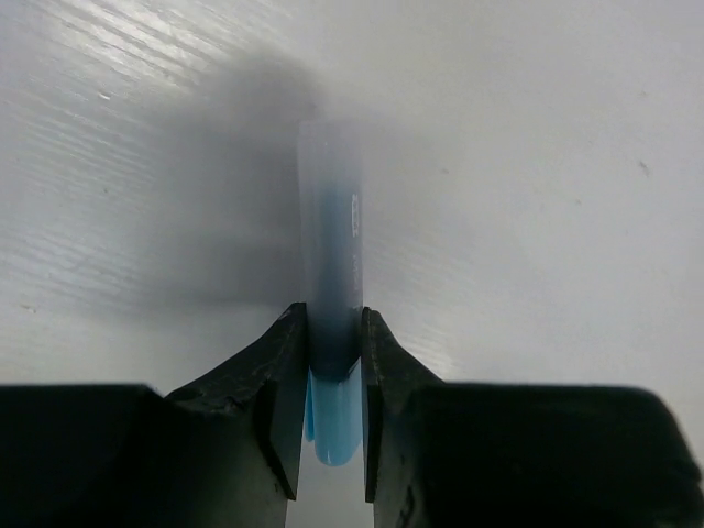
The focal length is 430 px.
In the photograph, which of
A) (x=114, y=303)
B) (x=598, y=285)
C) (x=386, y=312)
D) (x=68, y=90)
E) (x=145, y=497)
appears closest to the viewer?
(x=145, y=497)

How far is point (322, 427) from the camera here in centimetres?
14.5

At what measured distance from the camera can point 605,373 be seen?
221 millimetres

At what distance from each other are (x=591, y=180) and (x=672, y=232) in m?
0.060

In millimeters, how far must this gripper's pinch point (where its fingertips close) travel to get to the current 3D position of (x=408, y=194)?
51

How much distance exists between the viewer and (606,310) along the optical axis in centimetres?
20.6

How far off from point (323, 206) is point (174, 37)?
64 millimetres

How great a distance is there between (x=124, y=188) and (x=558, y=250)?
168 millimetres

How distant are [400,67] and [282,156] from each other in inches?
1.93

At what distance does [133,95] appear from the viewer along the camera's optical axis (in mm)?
123

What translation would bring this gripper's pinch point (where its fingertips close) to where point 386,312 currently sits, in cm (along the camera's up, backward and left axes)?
(-0.1, -2.2, -2.0)

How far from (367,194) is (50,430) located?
0.427 feet

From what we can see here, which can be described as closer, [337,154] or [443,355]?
[337,154]

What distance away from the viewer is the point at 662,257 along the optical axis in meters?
0.206

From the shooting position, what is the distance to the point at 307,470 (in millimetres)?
186

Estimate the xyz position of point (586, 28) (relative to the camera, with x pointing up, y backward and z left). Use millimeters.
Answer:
(88, -156, -86)

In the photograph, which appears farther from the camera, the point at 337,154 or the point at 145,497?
the point at 337,154

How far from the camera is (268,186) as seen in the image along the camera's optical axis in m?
0.142

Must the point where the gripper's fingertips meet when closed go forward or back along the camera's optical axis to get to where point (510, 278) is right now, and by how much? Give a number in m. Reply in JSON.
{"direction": "forward", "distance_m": 0.034}

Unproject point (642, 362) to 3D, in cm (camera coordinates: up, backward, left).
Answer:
(-5.0, -22.7, -15.4)

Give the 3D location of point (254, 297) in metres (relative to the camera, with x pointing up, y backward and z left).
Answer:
(-0.011, -0.153, 0.035)

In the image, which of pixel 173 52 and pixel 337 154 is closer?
pixel 173 52

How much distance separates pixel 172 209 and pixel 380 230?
0.071 meters

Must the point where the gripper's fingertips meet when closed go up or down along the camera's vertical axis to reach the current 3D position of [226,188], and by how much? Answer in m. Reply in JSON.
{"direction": "up", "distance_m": 0.042}

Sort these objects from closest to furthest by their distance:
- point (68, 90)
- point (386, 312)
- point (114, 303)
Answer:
point (68, 90), point (114, 303), point (386, 312)

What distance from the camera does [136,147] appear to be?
12.7 centimetres

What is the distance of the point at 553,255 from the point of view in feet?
0.610
